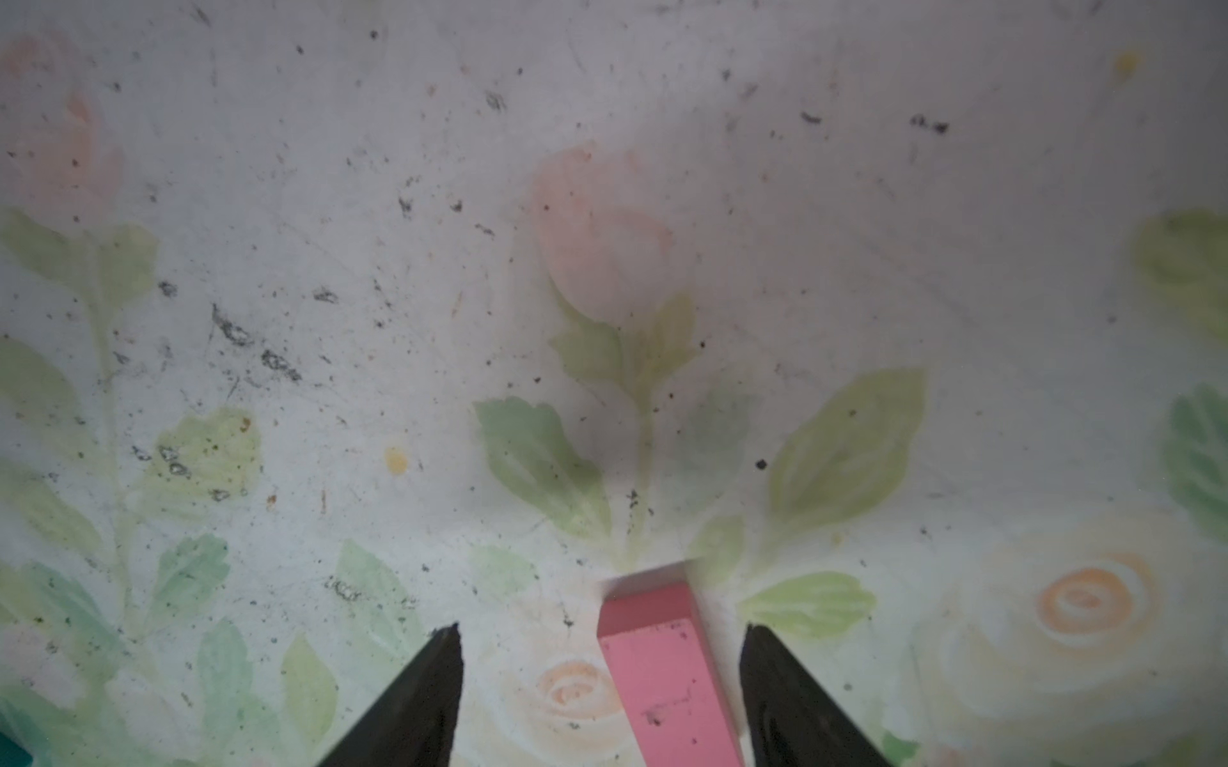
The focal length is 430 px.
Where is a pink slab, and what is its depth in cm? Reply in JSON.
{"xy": [650, 632], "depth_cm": 12.3}
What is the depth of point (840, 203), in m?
0.104
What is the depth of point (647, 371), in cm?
11.9
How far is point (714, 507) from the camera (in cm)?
12.6
